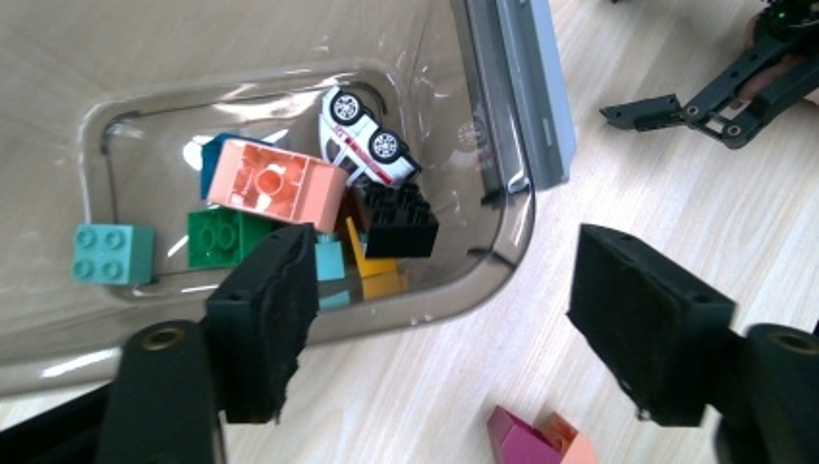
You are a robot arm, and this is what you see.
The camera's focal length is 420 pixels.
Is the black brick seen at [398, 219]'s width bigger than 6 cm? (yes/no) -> no
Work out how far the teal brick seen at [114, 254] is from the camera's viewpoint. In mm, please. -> Maybe 222 mm.
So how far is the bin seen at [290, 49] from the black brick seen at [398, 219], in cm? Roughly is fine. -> My estimate is 15 cm.
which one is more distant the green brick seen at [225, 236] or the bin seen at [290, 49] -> Probably the bin.
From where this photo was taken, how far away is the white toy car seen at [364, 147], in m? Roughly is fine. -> 0.21 m from the camera.
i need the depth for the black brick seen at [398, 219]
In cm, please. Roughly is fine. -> The black brick seen at [398, 219] sits about 19 cm away.
